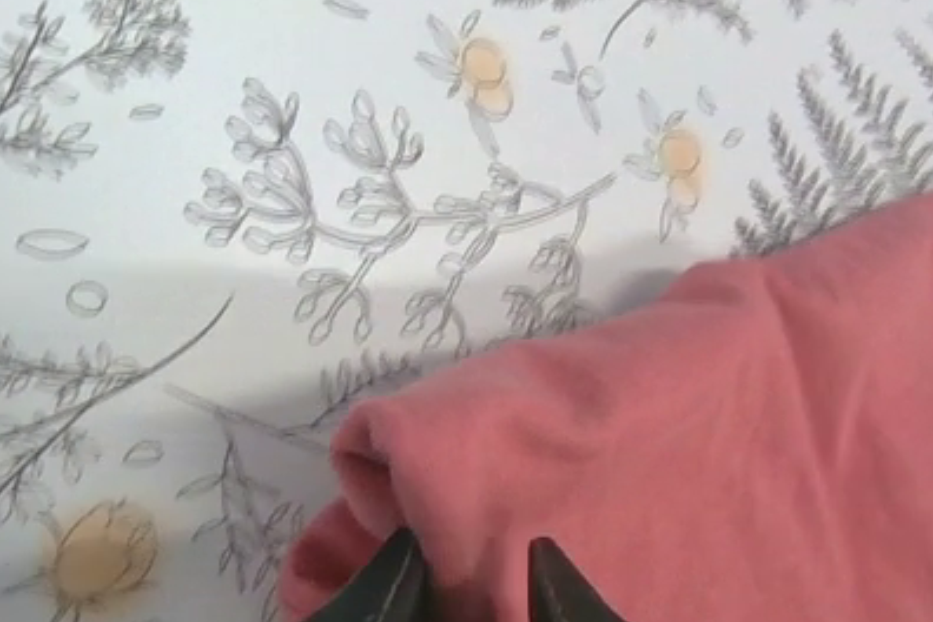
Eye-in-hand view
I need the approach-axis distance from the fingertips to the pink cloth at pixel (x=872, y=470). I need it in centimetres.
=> 6
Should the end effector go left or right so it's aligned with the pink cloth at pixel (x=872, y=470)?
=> right
